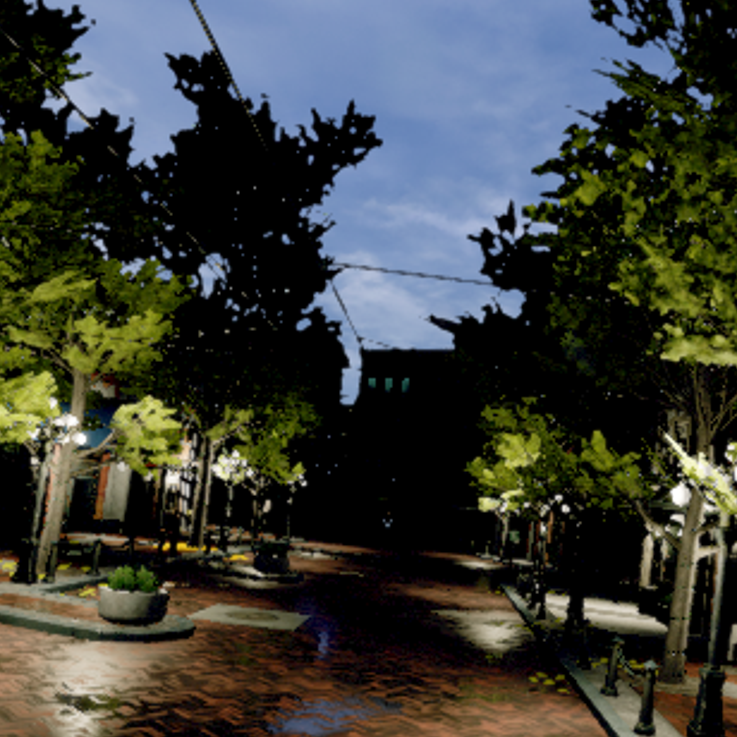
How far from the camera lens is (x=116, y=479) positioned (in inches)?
1252

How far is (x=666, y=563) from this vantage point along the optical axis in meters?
22.1

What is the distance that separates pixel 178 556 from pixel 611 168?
19.3 metres

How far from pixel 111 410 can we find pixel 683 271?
15781 millimetres

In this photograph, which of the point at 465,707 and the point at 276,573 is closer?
the point at 465,707

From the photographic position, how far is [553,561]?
138 feet

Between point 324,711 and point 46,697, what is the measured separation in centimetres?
303

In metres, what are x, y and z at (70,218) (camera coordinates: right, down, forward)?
(-4.89, -2.42, 14.15)

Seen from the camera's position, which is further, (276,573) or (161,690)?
(276,573)

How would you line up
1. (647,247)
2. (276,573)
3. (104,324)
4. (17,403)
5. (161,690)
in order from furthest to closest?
(276,573), (104,324), (17,403), (161,690), (647,247)

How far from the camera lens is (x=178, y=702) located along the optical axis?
8755mm

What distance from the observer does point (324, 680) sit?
10.4 m

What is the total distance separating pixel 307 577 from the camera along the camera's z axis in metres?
23.6

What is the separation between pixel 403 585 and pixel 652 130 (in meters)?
19.5

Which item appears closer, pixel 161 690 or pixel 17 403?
pixel 161 690

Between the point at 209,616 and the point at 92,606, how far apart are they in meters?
2.10

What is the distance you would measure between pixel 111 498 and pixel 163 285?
1561 cm

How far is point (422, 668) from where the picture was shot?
464 inches

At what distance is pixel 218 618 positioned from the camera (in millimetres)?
14559

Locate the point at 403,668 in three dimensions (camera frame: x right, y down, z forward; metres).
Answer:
(0.58, 4.76, 11.66)

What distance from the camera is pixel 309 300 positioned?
1055 inches

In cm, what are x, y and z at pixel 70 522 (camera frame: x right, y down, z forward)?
(-1109, 601, 3028)

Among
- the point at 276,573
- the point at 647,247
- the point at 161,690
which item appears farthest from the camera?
the point at 276,573
